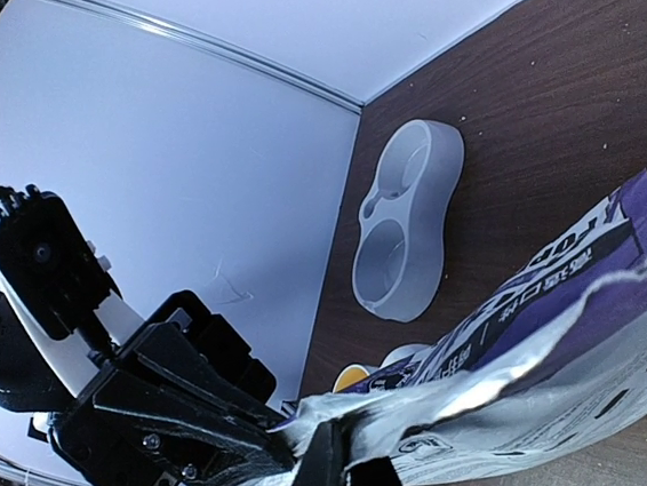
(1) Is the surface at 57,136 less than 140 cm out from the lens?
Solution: yes
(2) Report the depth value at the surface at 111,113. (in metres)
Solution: 0.698 m
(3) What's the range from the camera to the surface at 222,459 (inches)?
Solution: 5.0 in
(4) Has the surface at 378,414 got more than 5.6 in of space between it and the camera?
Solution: no
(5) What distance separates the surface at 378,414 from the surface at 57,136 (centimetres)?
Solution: 83.0 cm
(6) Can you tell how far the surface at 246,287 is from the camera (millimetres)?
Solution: 790 mm
